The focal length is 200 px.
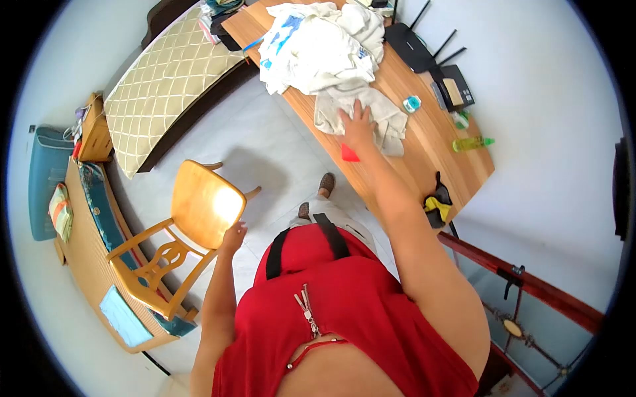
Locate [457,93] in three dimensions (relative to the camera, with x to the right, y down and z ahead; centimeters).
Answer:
(50.2, -34.0, 55.1)

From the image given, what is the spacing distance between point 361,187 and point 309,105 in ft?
1.016

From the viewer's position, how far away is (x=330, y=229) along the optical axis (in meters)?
0.425

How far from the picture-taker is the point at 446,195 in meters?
0.631

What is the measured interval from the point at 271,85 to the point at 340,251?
21.25 inches

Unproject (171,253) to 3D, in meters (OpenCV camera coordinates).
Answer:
(-0.750, 0.335, 0.794)

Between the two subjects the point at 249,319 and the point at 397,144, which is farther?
the point at 397,144

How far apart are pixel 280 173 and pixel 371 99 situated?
2.937 ft

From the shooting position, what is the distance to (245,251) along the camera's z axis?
4.443 ft

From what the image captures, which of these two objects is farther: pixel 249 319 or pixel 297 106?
pixel 297 106

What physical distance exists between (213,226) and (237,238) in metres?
0.484

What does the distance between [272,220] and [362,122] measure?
1.075 meters

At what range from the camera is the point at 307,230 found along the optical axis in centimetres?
46.1

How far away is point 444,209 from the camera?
64.0 cm

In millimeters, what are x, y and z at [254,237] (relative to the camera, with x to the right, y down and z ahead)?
(-462, 363, 1393)

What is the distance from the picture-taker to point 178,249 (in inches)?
32.96

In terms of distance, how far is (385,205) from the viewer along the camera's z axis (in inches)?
15.38

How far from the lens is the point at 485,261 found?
662 mm

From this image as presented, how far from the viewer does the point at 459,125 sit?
0.614m

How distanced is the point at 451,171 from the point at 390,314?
25.84 inches
